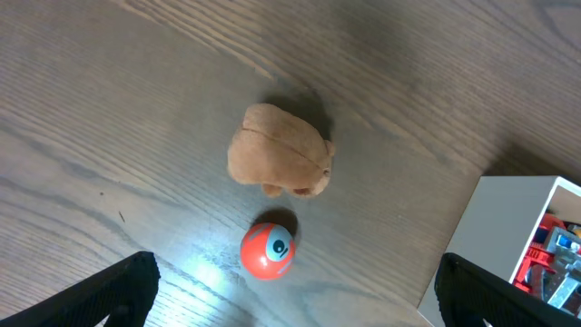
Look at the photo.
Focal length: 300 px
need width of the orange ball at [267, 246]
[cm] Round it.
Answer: 5
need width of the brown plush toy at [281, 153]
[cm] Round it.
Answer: 10
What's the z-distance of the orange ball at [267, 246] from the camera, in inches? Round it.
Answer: 11
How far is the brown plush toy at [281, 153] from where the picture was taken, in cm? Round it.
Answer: 26
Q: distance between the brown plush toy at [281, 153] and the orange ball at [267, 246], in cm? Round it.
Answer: 10
